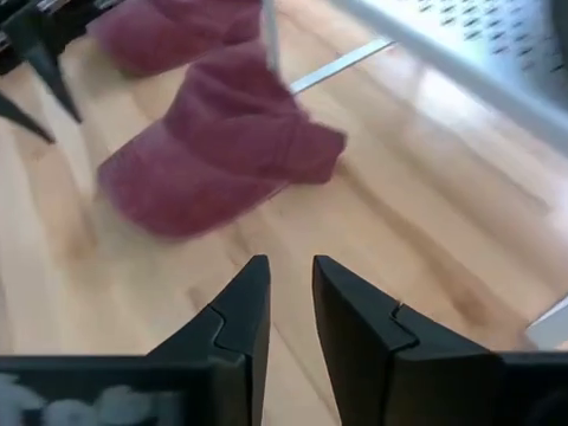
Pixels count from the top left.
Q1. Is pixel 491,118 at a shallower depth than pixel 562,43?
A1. No.

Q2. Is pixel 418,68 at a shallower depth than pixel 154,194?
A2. No.

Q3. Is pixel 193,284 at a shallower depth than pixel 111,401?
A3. No.

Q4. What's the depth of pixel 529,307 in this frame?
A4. 0.276 meters.

